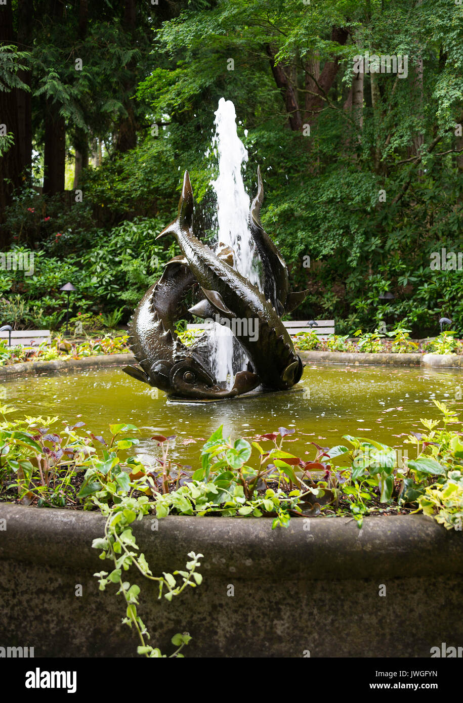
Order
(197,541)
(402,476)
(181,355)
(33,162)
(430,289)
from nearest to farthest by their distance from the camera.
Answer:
(197,541) < (402,476) < (181,355) < (430,289) < (33,162)

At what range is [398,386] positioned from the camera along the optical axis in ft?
21.9

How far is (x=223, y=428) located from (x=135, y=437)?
0.70 meters

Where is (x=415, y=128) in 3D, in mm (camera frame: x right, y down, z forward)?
(3618, -4401, 11648)

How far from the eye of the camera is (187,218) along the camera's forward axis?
6.08 metres

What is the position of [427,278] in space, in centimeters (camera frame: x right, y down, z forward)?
(427, -159, 1288)

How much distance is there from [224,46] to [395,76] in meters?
3.95

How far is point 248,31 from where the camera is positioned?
508 inches

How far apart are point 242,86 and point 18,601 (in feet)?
50.1

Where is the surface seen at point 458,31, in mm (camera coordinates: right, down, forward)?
(3876, -5472, 10109)

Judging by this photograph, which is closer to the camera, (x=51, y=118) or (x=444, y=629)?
(x=444, y=629)

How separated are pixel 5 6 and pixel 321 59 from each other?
9382 millimetres

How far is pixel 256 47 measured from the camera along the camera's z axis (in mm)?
13734

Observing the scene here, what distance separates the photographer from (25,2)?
57.5ft

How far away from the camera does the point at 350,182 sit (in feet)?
42.3

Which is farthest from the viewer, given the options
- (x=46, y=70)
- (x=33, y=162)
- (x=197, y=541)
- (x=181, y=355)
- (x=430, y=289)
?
(x=33, y=162)

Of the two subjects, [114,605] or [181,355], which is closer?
[114,605]

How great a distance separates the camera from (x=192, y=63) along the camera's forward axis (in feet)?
47.5

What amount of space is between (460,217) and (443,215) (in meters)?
0.54

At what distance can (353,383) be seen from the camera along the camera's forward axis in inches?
281

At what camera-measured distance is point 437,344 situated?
8641 millimetres

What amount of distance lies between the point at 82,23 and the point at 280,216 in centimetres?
966

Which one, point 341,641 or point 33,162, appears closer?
point 341,641
